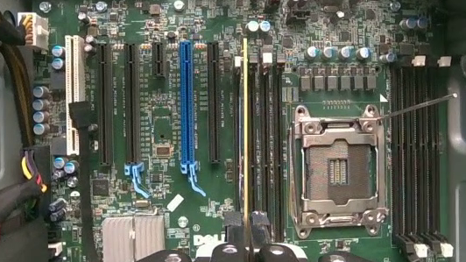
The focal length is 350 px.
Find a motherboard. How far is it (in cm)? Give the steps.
Location: (202, 81)
Opposite edges: (40, 142), (445, 130)
Size in pixels = sqrt((445 - 40)**2 + (142 - 130)**2) = 405 px
Physical size ~ 31.9 cm
Depth = focal length * physical size / size in pixels = 350 * 31.9 / 405 = 27.6 cm
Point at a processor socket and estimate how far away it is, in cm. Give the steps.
Location: (339, 193)
Opposite edges: (335, 118), (340, 226)
Size in pixels = sqrt((340 - 335)**2 + (226 - 118)**2) = 108 px
Physical size ~ 8.5 cm
Depth = focal length * physical size / size in pixels = 350 * 8.5 / 108 = 27.5 cm
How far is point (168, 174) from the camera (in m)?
0.265
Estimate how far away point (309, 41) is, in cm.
27.1
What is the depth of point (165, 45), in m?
0.263
